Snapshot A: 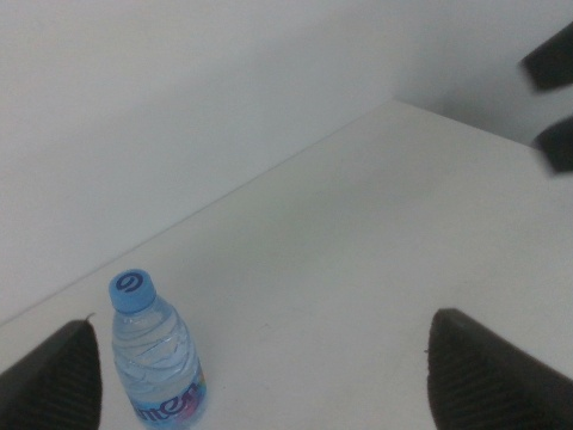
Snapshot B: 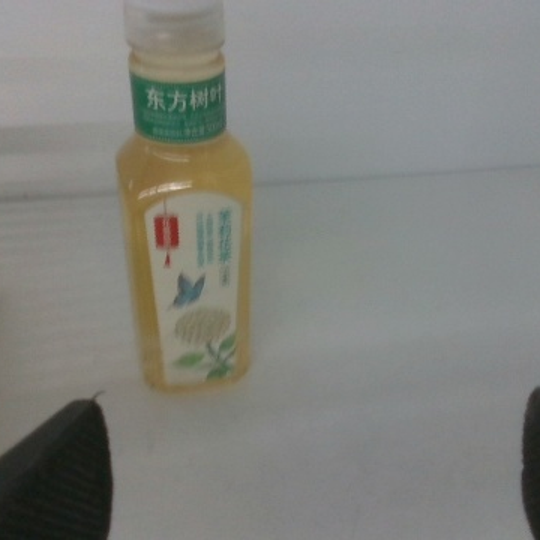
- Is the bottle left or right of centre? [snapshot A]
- left
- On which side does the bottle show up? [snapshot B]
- left
